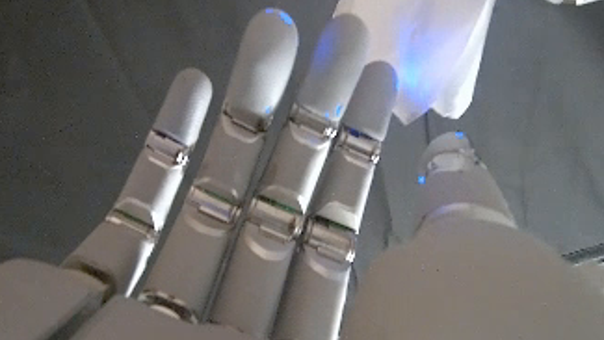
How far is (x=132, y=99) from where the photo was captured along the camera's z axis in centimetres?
55.2

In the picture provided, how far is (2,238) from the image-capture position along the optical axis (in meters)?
0.606

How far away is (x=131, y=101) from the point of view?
552mm

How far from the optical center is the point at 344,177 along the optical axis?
0.119m

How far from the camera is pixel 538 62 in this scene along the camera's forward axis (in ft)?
2.139

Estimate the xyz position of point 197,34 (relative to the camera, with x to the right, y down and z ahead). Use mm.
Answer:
(-133, -153, 533)

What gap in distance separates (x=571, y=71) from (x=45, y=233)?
0.832 metres

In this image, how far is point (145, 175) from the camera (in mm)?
119

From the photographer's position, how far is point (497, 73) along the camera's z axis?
0.647 metres

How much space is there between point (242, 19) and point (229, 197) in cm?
46.7

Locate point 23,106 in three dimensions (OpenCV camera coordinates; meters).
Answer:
(-0.367, -0.074, 0.531)

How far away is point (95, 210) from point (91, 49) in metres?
0.224

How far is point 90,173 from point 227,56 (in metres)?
0.255

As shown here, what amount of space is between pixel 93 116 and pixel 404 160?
46.2 cm

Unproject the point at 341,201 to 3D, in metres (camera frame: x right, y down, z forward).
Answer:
(0.011, 0.009, 0.117)

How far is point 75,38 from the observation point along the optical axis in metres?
0.508

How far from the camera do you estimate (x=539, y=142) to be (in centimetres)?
71.3
